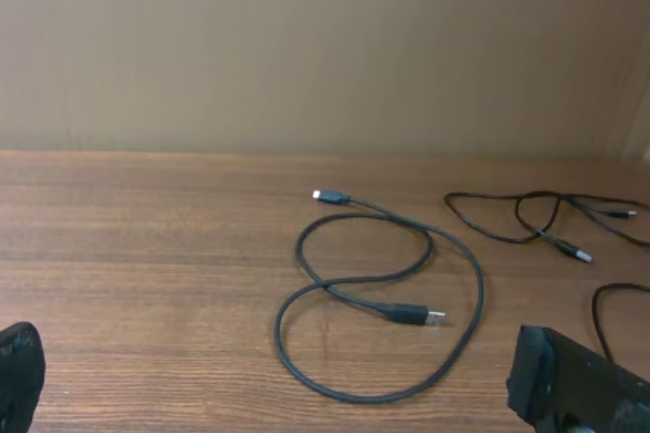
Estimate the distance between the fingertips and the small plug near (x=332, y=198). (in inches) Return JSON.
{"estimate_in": 17.1}

